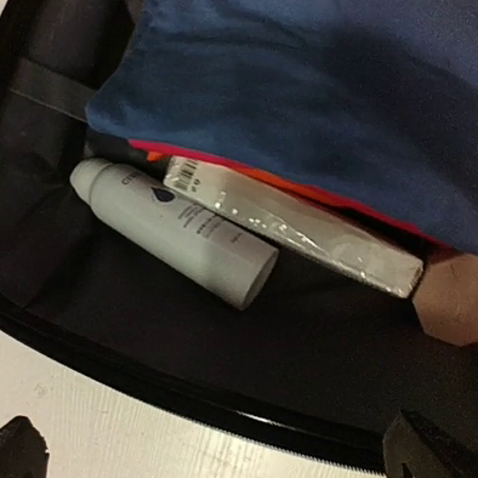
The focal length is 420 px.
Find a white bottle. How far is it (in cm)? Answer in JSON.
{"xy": [227, 260], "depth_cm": 23.7}
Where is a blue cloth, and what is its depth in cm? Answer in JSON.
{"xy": [377, 74], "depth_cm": 21.3}
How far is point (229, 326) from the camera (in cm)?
23.0
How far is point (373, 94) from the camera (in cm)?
20.4
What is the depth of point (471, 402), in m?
0.19
